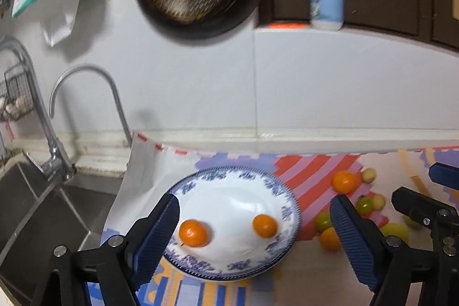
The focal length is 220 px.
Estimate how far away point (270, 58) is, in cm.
36.0
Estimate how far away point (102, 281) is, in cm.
4.7
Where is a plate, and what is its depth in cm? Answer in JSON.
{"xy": [224, 197], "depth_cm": 35.0}
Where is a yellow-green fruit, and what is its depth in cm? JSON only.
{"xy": [396, 229], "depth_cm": 22.1}
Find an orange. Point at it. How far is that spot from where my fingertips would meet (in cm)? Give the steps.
Where the fingertips would meet: pixel (254, 195), depth ≈ 13.1 cm
Orange: pixel (263, 225), depth ≈ 27.2 cm
Forward = object depth - fingertip depth = 27.2 - 13.1 = 14.1 cm
Right of the fingertips ≈ 1.3 cm
Down from the fingertips ≈ 7.9 cm
Total distance = √(forward² + right² + down²) = √(14.1² + 1.3² + 7.9²) = 16.2 cm
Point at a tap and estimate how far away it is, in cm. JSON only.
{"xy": [67, 169], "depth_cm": 41.1}
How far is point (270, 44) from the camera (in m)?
0.346
